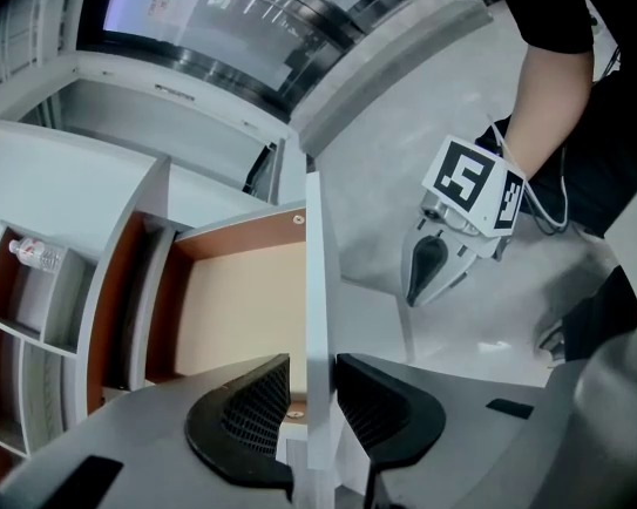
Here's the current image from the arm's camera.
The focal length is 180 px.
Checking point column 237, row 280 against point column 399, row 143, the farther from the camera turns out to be point column 399, row 143.
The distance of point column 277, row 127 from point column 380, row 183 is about 106cm.
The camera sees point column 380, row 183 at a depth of 82cm.
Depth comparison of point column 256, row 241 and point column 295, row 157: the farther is point column 295, row 157.
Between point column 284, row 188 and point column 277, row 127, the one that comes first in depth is point column 284, row 188.
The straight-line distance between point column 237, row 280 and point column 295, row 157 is 131cm.
